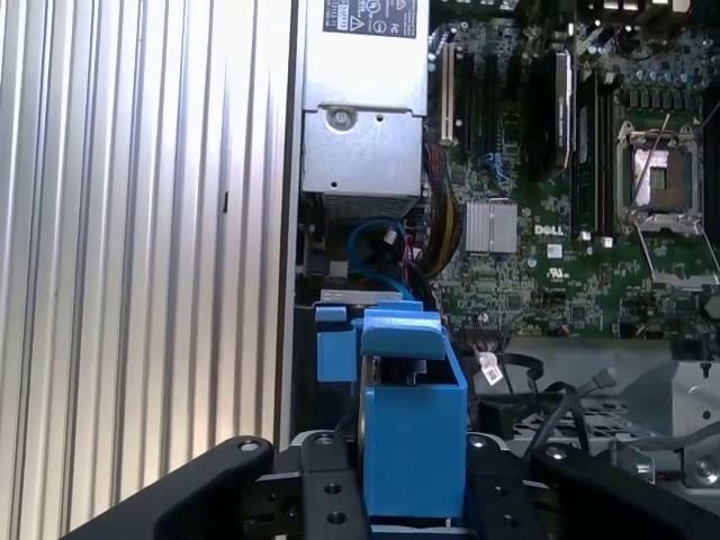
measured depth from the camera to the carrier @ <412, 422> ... 4.1 in
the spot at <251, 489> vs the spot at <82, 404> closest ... the spot at <251, 489>
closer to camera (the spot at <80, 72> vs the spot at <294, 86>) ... the spot at <294, 86>
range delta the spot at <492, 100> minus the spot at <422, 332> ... 11.0 in
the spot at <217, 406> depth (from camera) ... 15.3 in
